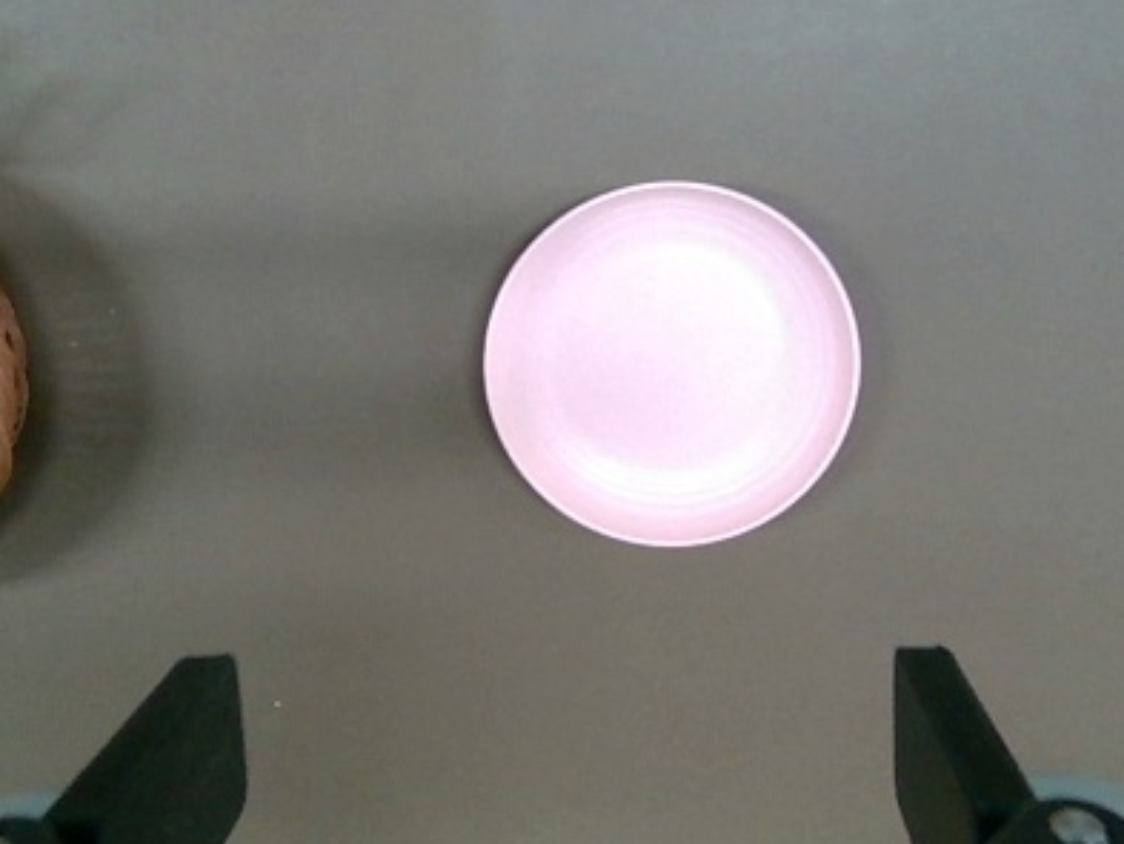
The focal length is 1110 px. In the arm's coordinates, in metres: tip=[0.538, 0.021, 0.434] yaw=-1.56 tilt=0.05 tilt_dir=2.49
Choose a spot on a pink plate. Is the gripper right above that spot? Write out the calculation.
Pink plate: pixel (673, 364)
Going straight down, the gripper lands at: (636, 258)
Error right in the picture ≈ 0.018 m
Error up in the picture ≈ -0.058 m
Picture right, in the arm's axes = (cos(yaw), sin(yaw)) = (cos(-1.56), sin(-1.56)) = (0.011, -1.000)
Picture up, in the arm's axes = (-sin(yaw), cos(yaw)) = (1.000, 0.011)
Move = error right × picture right + error up × picture up = 0.018 × (0.011, -1.000) + (-0.058) × (1.000, 0.011) = (-0.058, -0.019) m
Goal = tip + move = (0.538, 0.021) + (-0.058, -0.019) = (0.480, 0.002) m
Distance to move = √((-0.058)² + (-0.019)²) = 0.061 m
Lined up (within 0.02 m)? 0.061 ≥ 0.02, so no
